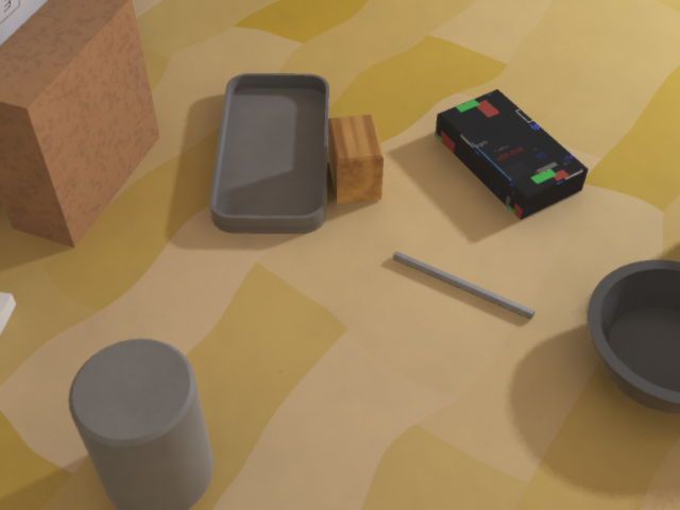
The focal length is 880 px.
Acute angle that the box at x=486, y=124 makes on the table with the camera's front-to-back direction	31°
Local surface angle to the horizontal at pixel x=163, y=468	90°
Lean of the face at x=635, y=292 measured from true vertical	24°
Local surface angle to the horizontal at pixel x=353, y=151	0°
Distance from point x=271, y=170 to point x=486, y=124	99 mm
